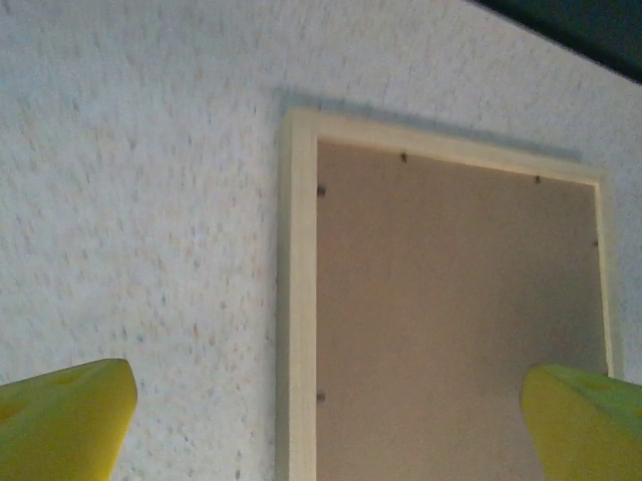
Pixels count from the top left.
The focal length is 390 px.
Depth-wise, which is further back, the spot at pixel (426, 116) or the spot at pixel (248, 73)? Use a full sentence. -> Comparing how far the spot at pixel (426, 116) and the spot at pixel (248, 73) are from the camera, the farther is the spot at pixel (426, 116).
Depth-wise, which is further back, the board at (451, 321) or the spot at pixel (121, 392)? Use a full sentence. -> Comparing how far the board at (451, 321) and the spot at pixel (121, 392) are from the camera, the farther is the board at (451, 321).
Depth-wise, which is further back, the spot at pixel (76, 163) or the spot at pixel (335, 194)? Use a full sentence. -> Comparing how far the spot at pixel (76, 163) and the spot at pixel (335, 194) are from the camera, the farther is the spot at pixel (335, 194).
Depth-wise, which is further back, the spot at pixel (564, 70) or the spot at pixel (268, 329)? Use a full sentence. -> Comparing how far the spot at pixel (564, 70) and the spot at pixel (268, 329) are from the camera, the farther is the spot at pixel (564, 70).
